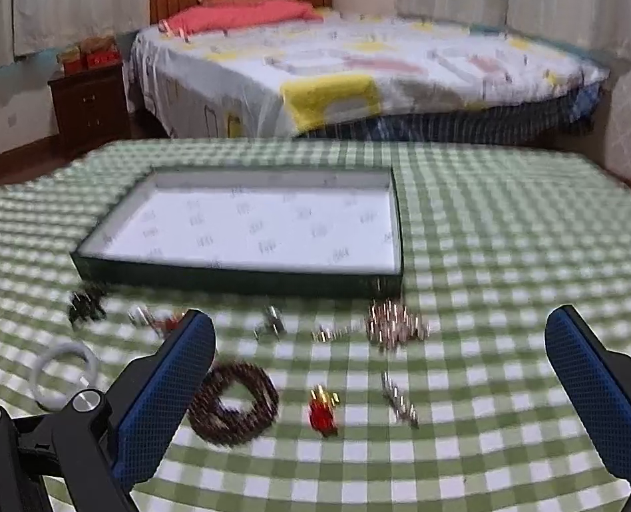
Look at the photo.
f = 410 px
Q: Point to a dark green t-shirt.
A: No dark green t-shirt visible.
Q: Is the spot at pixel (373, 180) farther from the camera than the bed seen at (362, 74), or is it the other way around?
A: The bed seen at (362, 74).
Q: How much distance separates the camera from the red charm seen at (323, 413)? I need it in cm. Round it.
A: 26cm.
